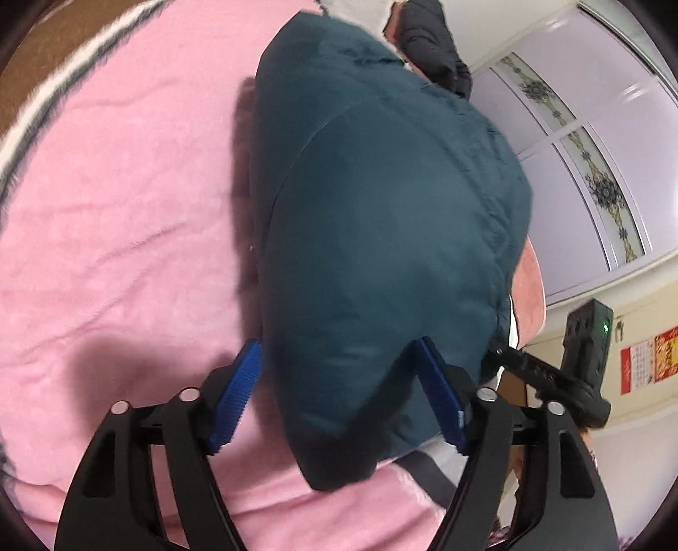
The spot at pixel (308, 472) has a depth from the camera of 0.10 metres.
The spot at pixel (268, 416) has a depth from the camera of 0.13 metres.
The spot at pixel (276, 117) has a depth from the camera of 0.12 metres.
